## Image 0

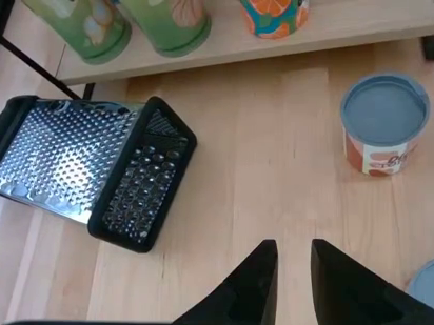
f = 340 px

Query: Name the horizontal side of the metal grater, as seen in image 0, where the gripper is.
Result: right
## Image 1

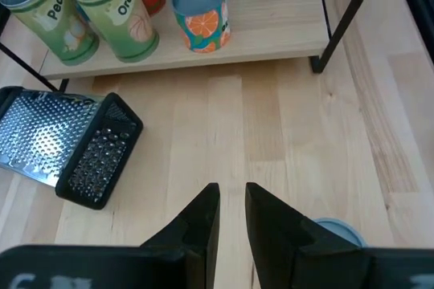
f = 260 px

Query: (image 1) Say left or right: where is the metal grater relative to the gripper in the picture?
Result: left
